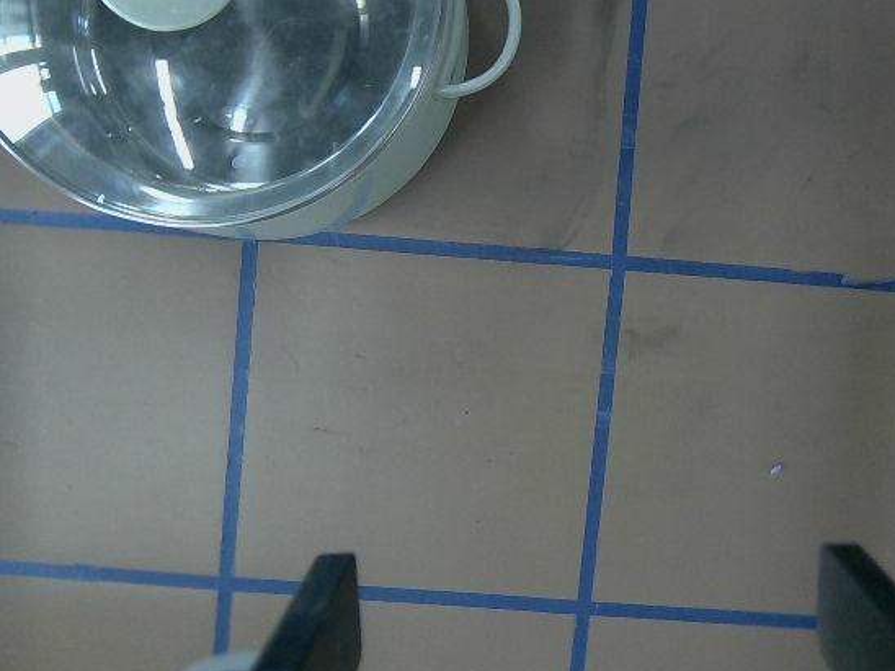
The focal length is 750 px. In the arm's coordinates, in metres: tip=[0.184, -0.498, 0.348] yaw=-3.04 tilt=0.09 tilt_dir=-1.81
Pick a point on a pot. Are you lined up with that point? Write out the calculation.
Pot: at (231, 66)
Spot straight below the gripper: (531, 367)
Offset right in the image ≈ -0.155 m
Offset up in the image ≈ 0.173 m
Image right, in the arm's axes = (cos(yaw), sin(yaw)) = (cos(-3.04), sin(-3.04)) = (-0.995, -0.101)
Image up, in the arm's axes = (-sin(yaw), cos(yaw)) = (0.101, -0.995)
Move = offset right × image right + offset up × image up = -0.155 × (-0.995, -0.101) + 0.173 × (0.101, -0.995) = (0.172, -0.156) m
Goal = tip + move = (0.184, -0.498) + (0.172, -0.156) = (0.356, -0.654) m
Distance to move = √(0.172² + (-0.156)²) = 0.232 m
Lined up (within 0.02 m)? 0.232 ≥ 0.02, so no
